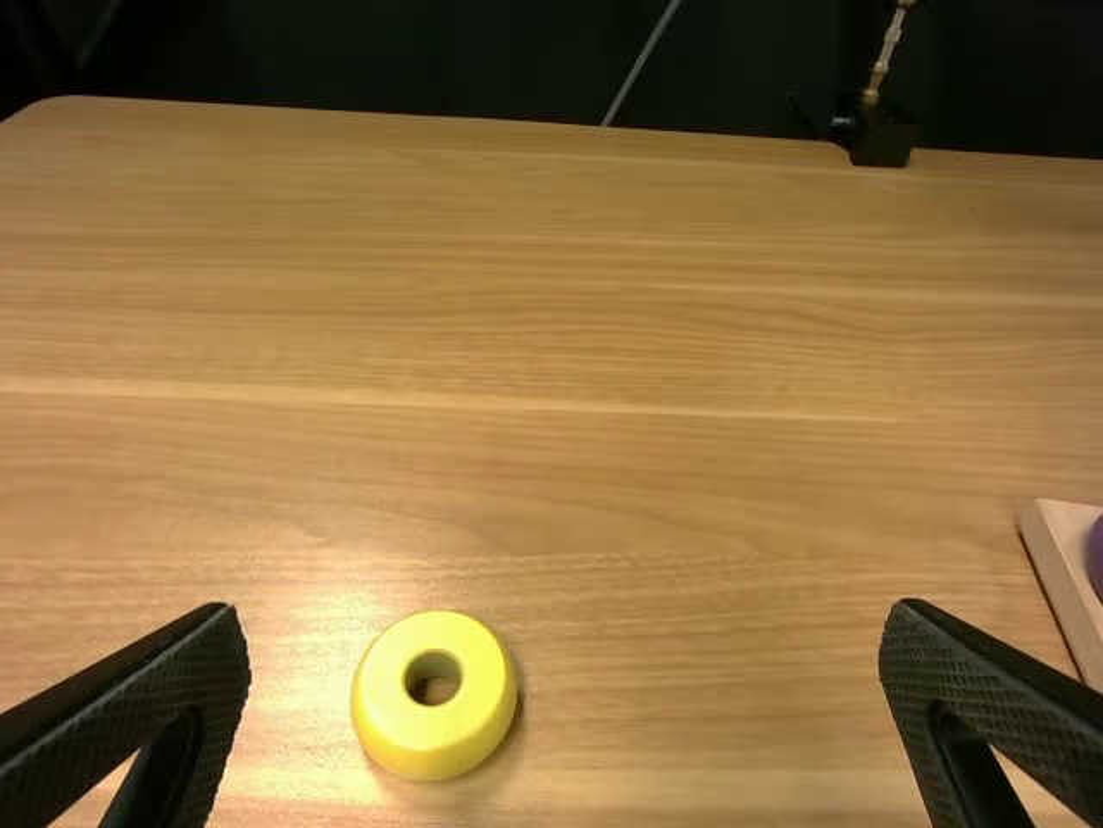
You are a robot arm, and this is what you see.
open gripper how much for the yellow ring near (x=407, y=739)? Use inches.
1.8 inches

